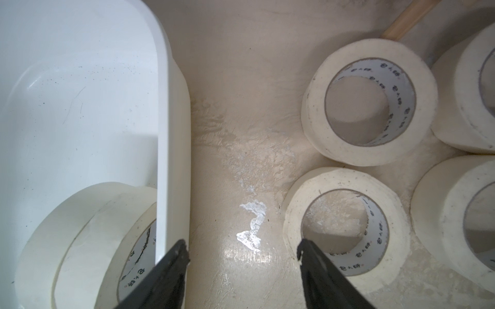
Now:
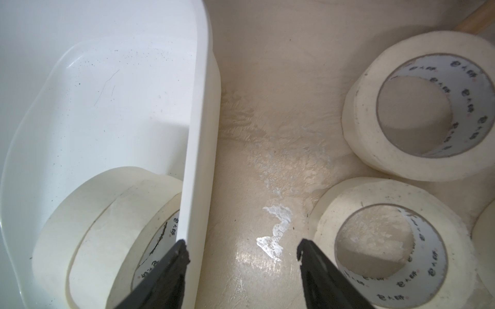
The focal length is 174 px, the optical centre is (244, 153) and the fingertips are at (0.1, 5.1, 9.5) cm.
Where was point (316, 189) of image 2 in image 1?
[285, 183]
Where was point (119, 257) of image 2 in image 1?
[102, 267]
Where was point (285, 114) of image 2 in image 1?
[252, 117]
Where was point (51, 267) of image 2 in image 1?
[35, 287]
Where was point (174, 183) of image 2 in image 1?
[151, 193]
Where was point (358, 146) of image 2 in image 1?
[313, 141]
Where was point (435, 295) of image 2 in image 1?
[381, 259]
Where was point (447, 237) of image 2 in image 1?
[387, 210]
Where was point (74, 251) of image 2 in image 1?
[57, 269]
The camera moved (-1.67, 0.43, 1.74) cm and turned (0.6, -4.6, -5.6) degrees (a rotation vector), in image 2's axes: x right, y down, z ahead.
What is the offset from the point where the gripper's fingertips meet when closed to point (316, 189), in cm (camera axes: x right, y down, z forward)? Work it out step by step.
Match in image 1: (285, 183)
Lens distortion: small
With the camera's turn undone = (285, 183) rotated by (-0.6, 4.6, 5.6) degrees = (297, 190)
Shift in x = 297 - 316 = -19 px
Pixels from centre = 297 - 244 = 53 px
Depth = (focal length × move right - pixels from centre × move ahead) / shift = (174 × (-1.67) - 53 × 1.74) / (-19) = (-290.58 - 92.22) / (-19) = -382.8 / (-19) = 20.1 cm
Right of the camera ≈ 8.3 cm
Down from the camera ≈ 4.0 cm
Offset = (right, down, depth) - fingertips = (8.3, 4.0, 20.1) - (0.1, 5.1, 9.5) = (8.2, -1.1, 10.6) cm
If I closed now, would that point be between the fingertips? no
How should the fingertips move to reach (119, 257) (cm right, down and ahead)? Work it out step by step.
Match in image 1: (102, 267)
Lens distortion: small
With the camera's turn undone = (102, 267) rotated by (-0.6, 4.6, 5.6) degrees = (113, 250)
Shift in y = 250 - 257 = -7 px, too small to triangulate
Depth ≈ 11.3 cm
Right of the camera ≈ -8.2 cm
Down from the camera ≈ 6.4 cm
Offset = (right, down, depth) - fingertips = (-8.2, 6.4, 11.3) - (0.1, 5.1, 9.5) = (-8.3, 1.3, 1.8) cm
If I closed now, would that point be between the fingertips? no
